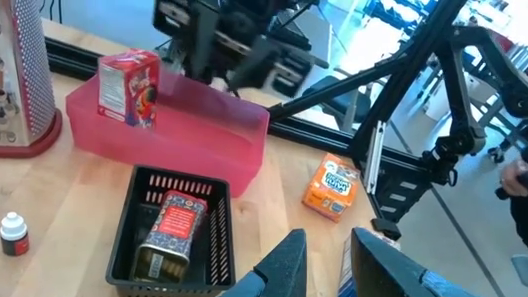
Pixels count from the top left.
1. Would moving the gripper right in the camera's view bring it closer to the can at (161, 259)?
no
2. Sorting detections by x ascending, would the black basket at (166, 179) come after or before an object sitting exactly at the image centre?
before
